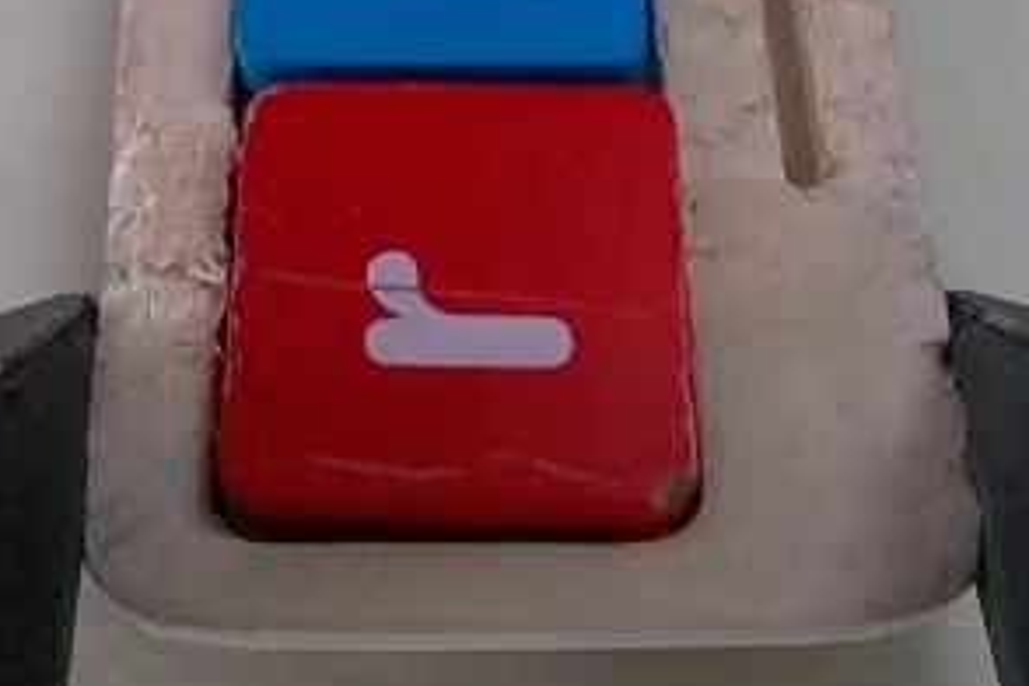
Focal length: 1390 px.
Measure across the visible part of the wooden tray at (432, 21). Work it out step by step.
Real size ≈ 6.2 cm
Endpoints: (124, 21), (887, 21)
Apparent size = 887 - 124 = 763 px
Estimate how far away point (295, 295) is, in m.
0.095
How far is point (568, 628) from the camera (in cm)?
9.0
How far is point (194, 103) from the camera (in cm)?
10.8
